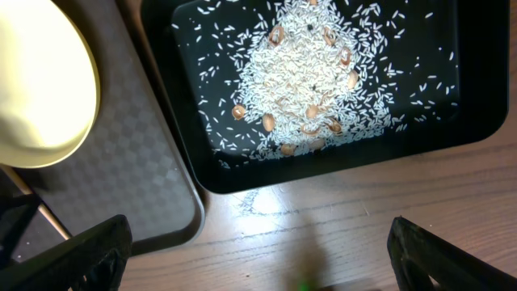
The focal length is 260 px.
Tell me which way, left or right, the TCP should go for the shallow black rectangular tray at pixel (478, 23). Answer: Right.
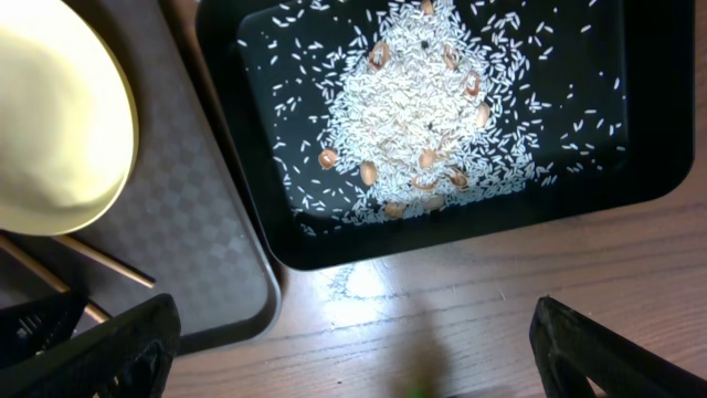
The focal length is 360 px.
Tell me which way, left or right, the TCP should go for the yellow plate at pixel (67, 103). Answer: Left.
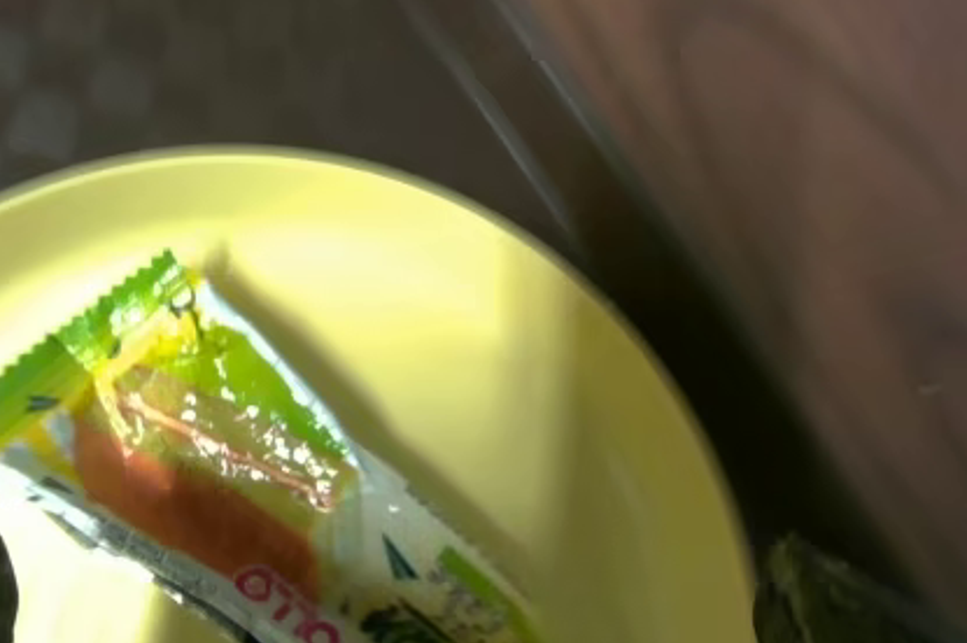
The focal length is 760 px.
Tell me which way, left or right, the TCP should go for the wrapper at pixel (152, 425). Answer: Left.
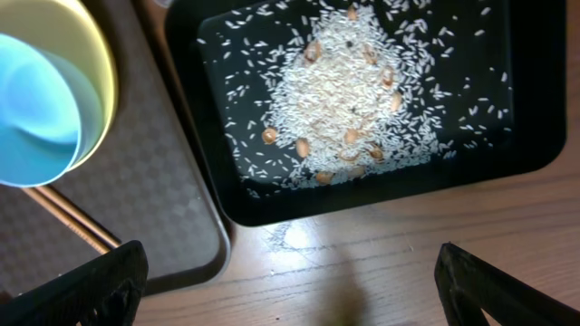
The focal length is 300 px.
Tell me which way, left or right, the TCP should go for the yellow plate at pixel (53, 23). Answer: Left.
